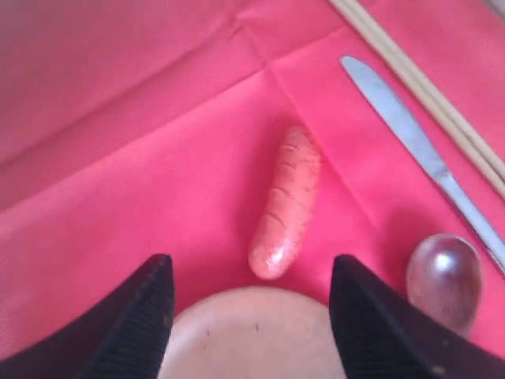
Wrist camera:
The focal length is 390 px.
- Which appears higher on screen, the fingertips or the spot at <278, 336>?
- The fingertips
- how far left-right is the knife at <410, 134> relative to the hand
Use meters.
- 0.101 meters to the right
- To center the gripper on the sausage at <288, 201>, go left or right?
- Right
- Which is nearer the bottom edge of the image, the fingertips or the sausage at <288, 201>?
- The fingertips
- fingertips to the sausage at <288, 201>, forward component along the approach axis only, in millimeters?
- 99 millimeters
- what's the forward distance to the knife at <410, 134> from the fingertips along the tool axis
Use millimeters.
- 139 millimeters
